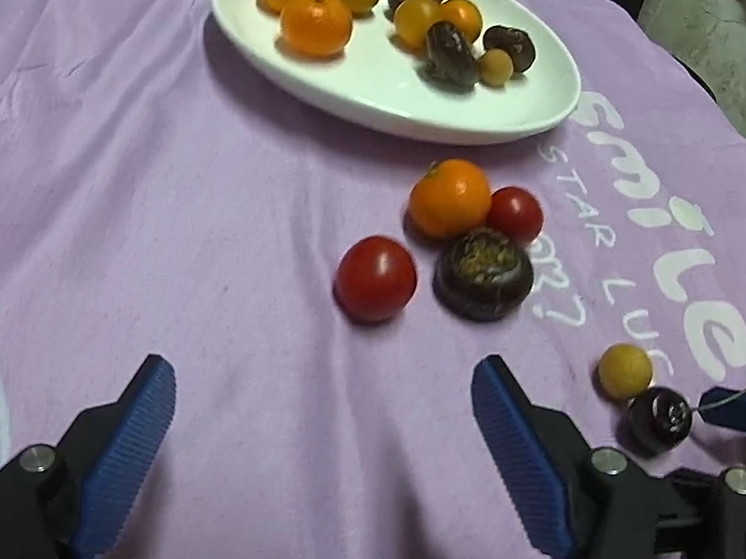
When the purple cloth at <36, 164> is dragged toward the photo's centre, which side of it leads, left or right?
right
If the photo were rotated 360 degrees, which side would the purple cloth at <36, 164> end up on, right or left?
left
